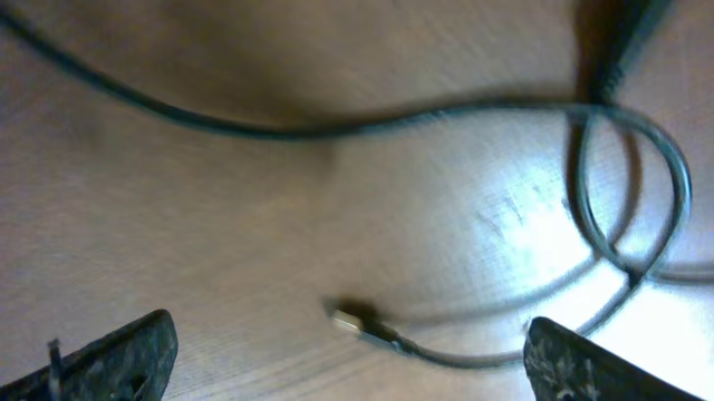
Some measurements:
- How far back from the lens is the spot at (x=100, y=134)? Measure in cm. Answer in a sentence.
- Relative to the camera, the spot at (x=100, y=134) sits at a depth of 14.8 centimetres.
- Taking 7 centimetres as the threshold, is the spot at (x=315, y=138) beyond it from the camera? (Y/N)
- Y
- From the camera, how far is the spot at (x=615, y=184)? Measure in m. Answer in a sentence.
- In camera coordinates, the spot at (x=615, y=184) has a depth of 0.162 metres.
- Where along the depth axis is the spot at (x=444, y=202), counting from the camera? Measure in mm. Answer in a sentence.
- The spot at (x=444, y=202) appears at a camera distance of 162 millimetres.
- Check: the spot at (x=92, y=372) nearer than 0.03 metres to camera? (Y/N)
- N
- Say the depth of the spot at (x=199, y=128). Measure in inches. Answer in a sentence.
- Relative to the camera, the spot at (x=199, y=128) sits at a depth of 5.8 inches.
